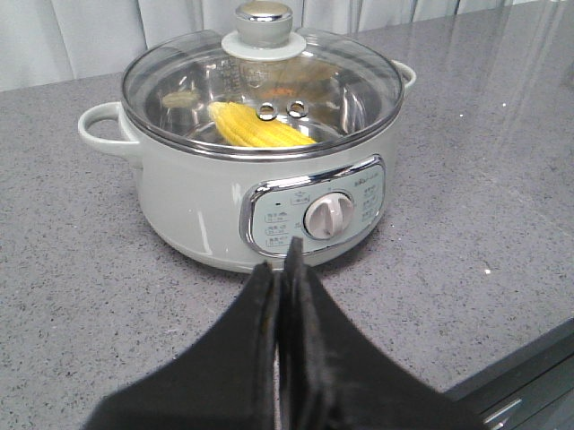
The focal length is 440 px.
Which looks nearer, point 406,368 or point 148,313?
point 406,368

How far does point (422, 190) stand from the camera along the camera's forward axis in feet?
1.59

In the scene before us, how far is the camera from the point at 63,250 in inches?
16.05

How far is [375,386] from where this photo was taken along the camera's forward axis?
2.51 inches

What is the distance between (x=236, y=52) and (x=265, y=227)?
139 mm

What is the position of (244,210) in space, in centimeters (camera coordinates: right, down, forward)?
(-3.1, 1.1, 31.0)

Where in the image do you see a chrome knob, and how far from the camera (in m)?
(264,16), 0.333 m

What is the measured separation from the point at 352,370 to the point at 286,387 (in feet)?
0.12

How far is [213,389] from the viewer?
0.06 meters

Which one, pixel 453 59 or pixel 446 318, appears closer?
pixel 446 318

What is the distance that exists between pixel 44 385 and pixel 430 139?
48.2cm

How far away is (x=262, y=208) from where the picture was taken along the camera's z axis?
1.008 ft

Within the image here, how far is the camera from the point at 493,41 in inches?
33.14

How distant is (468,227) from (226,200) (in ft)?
0.84

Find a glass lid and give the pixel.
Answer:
[260,85]

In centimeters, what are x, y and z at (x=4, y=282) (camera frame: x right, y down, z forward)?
(-24.1, 7.5, 37.7)

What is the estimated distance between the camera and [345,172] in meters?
0.31

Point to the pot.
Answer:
(260,179)

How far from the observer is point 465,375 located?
31.8 centimetres

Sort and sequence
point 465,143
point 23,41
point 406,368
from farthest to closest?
point 23,41, point 465,143, point 406,368

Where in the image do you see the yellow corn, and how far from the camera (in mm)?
[256, 127], 405 mm
